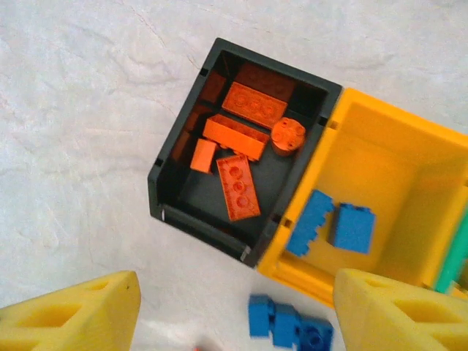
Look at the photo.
Operator: If y coordinates were measured upward from the bottom edge of the photo, which of the blue brick at pixel 353,222 or the orange brick at pixel 247,142 would have the smaller y?
Robot: The blue brick
Operator: Rotating the picture 90 degrees counterclockwise, which would sit farther right, the orange brick at pixel 247,142 or the blue brick at pixel 353,222?
Robot: The blue brick
Operator: After trading the spots of the blue brick at pixel 353,222 and the small orange-red studded plastic brick at pixel 235,170, which way would the blue brick at pixel 353,222 have moved in the picture, right or left?
Robot: Left
Operator: Between the blue brick at pixel 353,222 and the small orange-red studded plastic brick at pixel 235,170, which would max() with key set to pixel x return, the small orange-red studded plastic brick at pixel 235,170 or the blue brick at pixel 353,222?
Robot: The blue brick
